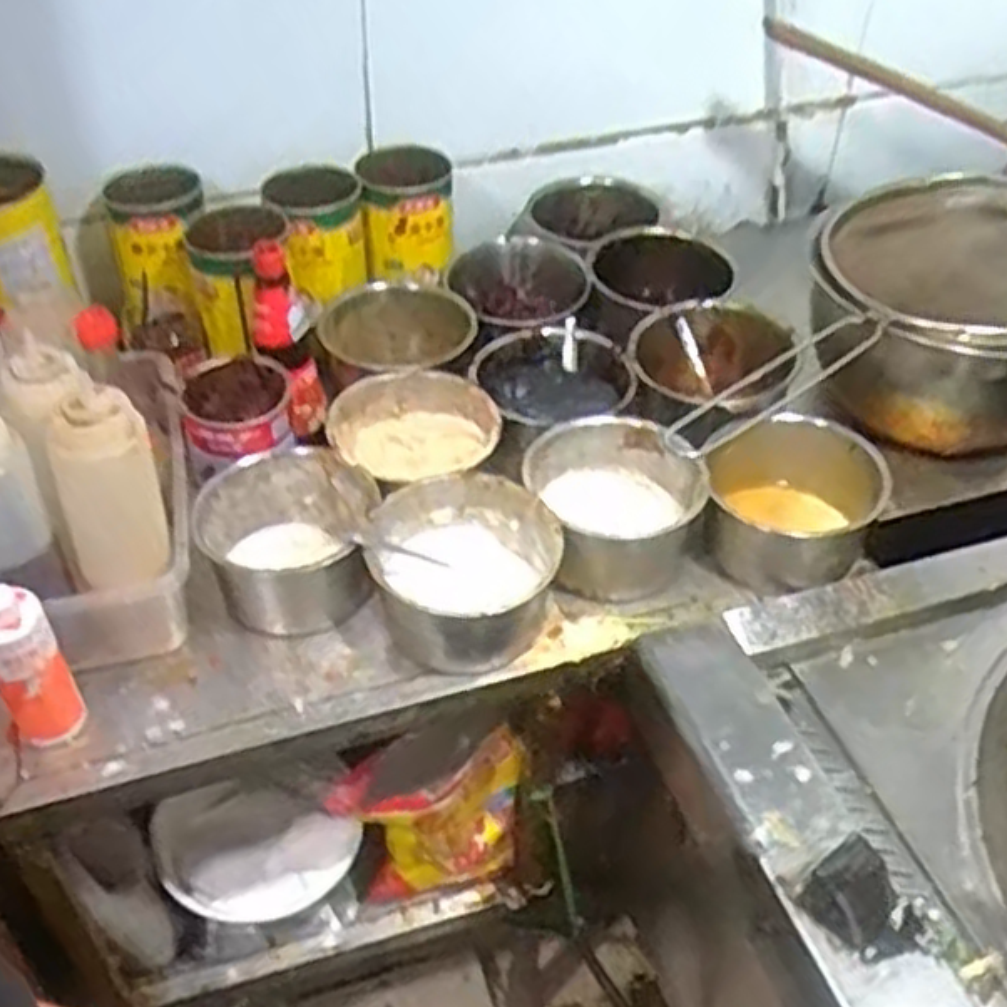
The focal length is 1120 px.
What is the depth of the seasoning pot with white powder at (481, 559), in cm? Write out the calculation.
Edges: (465, 472), (464, 675)
True size ≈ 16.7 cm
Size in pixels = √((465 − 464)² + (675 − 472)²) = 203 px
Depth = focal length × true size ÷ size in pixels = 1120 × 16.7 ÷ 203 = 92.1 cm
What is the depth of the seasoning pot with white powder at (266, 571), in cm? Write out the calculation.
Edges: (290, 446), (289, 637)
True size ≈ 16.5 cm
Size in pixels = √((290 − 289)² + (637 − 446)²) = 191 px
Depth = focal length × true size ÷ size in pixels = 1120 × 16.5 ÷ 191 = 96.8 cm
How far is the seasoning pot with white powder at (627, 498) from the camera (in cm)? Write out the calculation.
Edges: (522, 481), (709, 481)
True size ≈ 16.4 cm
Size in pixels = 709 − 522 = 187 px
Depth = focal length × true size ÷ size in pixels = 1120 × 16.4 ÷ 187 = 98.2 cm
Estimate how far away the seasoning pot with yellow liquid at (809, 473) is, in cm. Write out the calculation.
Edges: (709, 501), (890, 501)
True size ≈ 15.7 cm
Size in pixels = 890 − 709 = 181 px
Depth = focal length × true size ÷ size in pixels = 1120 × 15.7 ÷ 181 = 97.1 cm
